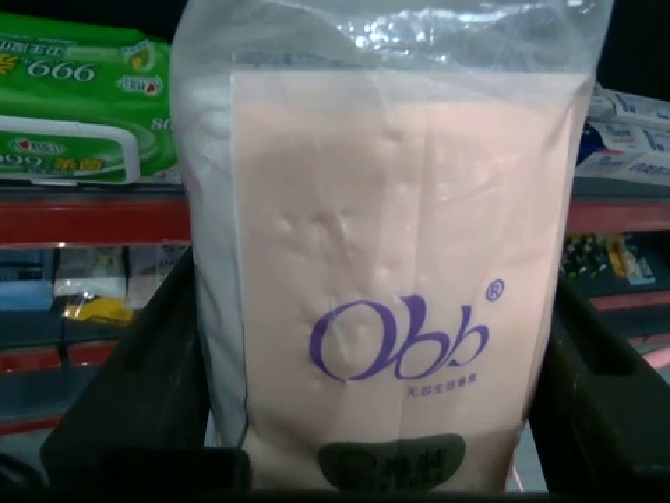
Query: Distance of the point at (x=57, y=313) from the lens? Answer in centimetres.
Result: The camera is 66.3 centimetres from the point at (x=57, y=313).
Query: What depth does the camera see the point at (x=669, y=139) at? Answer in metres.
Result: Close to 0.537 metres.
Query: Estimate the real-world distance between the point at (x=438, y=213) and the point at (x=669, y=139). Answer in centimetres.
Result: 60.3 centimetres
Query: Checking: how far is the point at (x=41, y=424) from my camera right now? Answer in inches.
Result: It's about 35.7 inches away.
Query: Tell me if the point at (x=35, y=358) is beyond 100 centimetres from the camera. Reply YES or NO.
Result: NO
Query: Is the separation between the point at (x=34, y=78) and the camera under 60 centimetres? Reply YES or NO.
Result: YES
